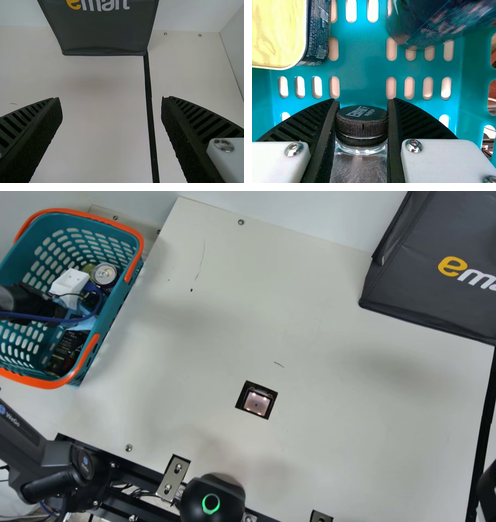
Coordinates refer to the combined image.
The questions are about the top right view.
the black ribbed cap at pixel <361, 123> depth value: 10 centimeters
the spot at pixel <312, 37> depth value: 10 centimeters
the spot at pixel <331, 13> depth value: 14 centimeters
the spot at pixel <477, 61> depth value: 12 centimeters
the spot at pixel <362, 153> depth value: 10 centimeters
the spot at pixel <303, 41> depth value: 9 centimeters
